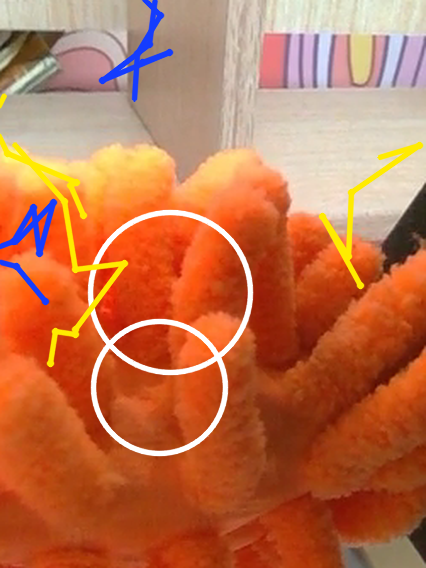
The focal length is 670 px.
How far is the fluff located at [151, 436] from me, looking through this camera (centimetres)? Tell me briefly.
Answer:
Around 7.5 centimeters.
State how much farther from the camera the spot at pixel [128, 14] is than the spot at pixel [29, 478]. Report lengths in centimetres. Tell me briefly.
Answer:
The spot at pixel [128, 14] is 24.0 centimeters farther back.
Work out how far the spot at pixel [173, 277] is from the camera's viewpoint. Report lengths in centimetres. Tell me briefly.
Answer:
That's 8.3 centimeters.
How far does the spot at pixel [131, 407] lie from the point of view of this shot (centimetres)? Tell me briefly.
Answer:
Maybe 7.6 centimeters.
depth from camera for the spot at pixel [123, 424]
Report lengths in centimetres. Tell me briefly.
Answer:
It's roughly 7.5 centimeters from the lens.
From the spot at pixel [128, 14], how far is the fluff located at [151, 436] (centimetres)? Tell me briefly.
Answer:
Close to 27.1 centimeters.
